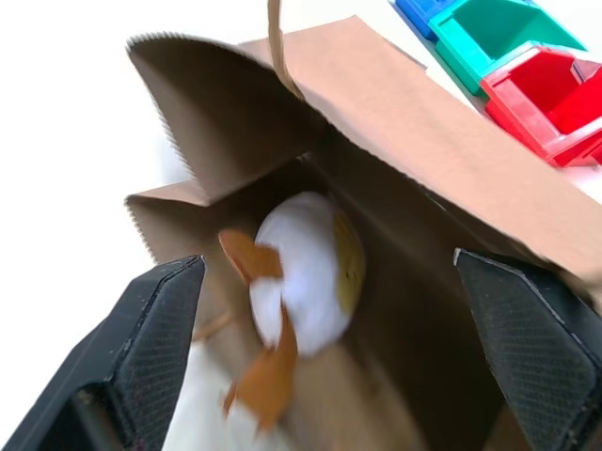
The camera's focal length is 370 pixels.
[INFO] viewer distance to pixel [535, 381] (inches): 3
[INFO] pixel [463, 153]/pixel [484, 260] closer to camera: pixel [484, 260]
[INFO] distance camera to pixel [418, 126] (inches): 5
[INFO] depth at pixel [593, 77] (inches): 18
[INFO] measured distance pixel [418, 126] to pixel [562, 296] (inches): 3
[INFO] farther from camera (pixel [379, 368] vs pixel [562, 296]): pixel [379, 368]
